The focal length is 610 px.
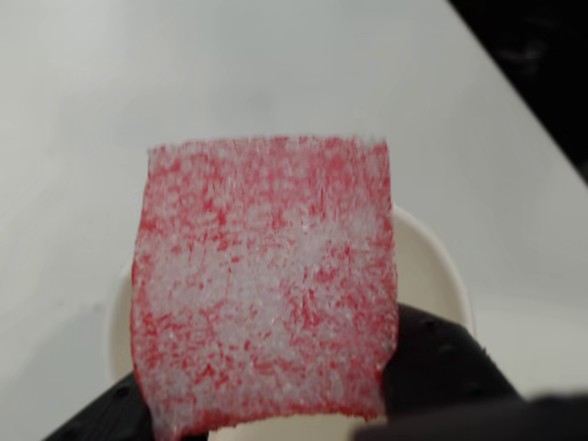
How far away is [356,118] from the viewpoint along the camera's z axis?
0.27 metres

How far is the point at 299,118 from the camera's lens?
27.2cm

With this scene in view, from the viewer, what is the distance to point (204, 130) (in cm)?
27.1

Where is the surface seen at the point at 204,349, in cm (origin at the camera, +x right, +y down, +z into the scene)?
(-1.6, 2.0, 8.9)

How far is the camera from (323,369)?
0.297 ft

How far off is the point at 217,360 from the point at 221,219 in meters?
0.02

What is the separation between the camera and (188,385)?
8.9 cm

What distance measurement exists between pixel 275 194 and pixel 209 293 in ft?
0.06

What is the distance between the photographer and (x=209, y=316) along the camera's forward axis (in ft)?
0.29

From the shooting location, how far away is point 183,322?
9.0cm

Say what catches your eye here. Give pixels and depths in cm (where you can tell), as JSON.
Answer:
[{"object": "cube", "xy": [266, 286], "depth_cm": 9.1}, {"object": "cup", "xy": [436, 266]}, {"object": "desk", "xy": [230, 73]}]

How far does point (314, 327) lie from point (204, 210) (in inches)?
0.98

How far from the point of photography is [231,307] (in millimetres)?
90

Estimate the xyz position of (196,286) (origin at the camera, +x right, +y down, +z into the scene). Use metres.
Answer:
(-0.018, 0.010, 0.091)
